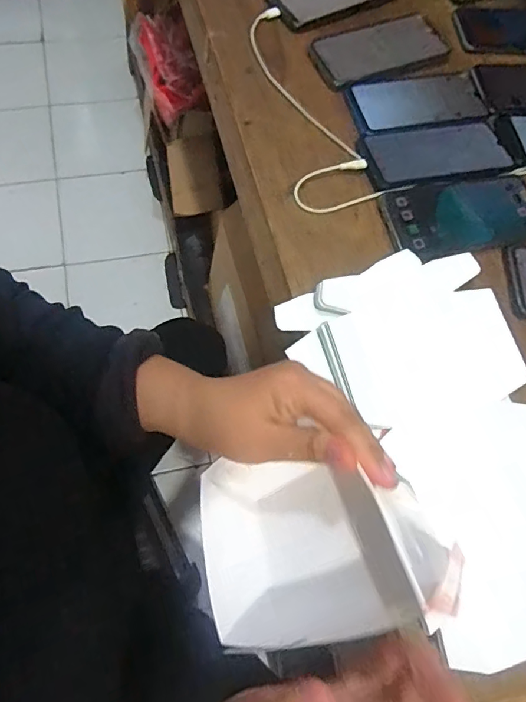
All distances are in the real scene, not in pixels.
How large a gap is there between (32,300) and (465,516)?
15.48 inches

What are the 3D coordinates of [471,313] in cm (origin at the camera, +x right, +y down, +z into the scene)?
(19.7, -4.1, 48.1)

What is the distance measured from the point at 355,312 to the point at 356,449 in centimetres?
20.4

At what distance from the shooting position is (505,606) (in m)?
0.402

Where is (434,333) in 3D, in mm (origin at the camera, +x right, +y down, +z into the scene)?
(158, -21, 469)

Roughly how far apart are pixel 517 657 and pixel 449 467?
136 millimetres

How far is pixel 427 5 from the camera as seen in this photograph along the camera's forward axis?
0.621 meters

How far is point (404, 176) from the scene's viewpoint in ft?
1.695

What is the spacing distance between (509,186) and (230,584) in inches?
19.46

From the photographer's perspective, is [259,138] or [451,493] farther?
[259,138]

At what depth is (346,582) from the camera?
0.292 meters

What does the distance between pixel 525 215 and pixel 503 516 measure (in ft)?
1.024

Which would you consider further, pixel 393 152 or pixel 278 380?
pixel 393 152

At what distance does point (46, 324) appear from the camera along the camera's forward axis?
0.348 metres

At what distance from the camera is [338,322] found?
44.6 cm

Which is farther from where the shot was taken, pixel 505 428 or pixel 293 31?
pixel 293 31

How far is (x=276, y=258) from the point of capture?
50.4 cm

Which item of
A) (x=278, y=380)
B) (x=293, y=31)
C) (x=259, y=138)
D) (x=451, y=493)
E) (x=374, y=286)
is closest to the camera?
(x=278, y=380)

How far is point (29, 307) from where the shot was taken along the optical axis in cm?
34.2

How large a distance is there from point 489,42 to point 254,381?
0.602 meters

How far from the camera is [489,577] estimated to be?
40.8 cm

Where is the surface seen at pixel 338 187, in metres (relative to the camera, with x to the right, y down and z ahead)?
(0.078, -0.179, 0.506)

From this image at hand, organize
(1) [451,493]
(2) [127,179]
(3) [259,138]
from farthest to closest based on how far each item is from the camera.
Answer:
(2) [127,179], (3) [259,138], (1) [451,493]
